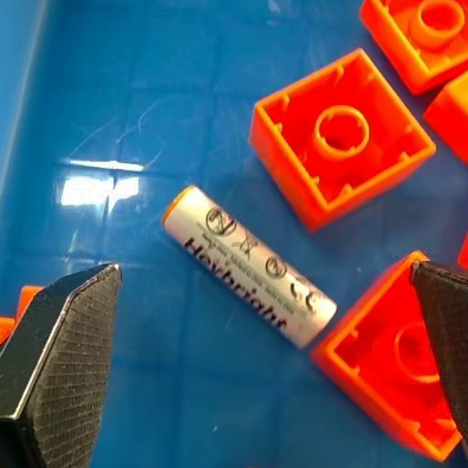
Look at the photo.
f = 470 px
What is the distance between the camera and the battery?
It's 5 inches away.
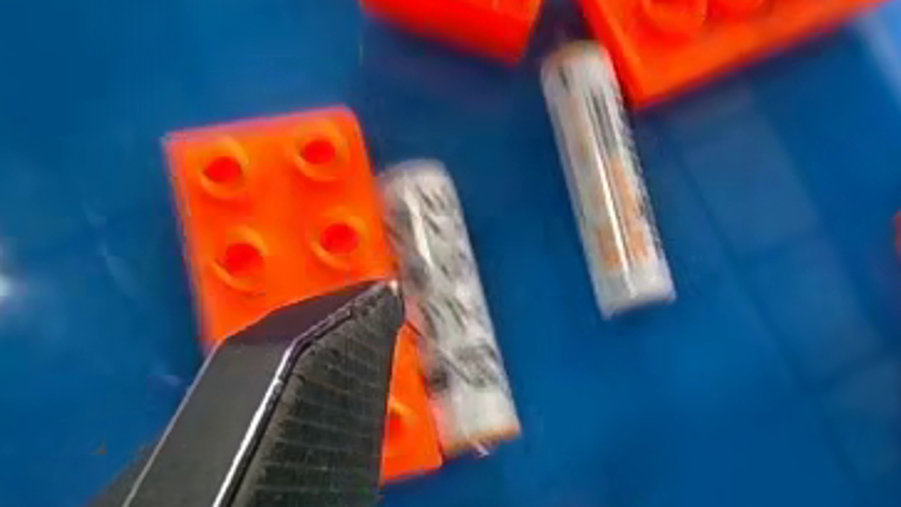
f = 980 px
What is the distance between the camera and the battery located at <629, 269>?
It's 6 inches away.
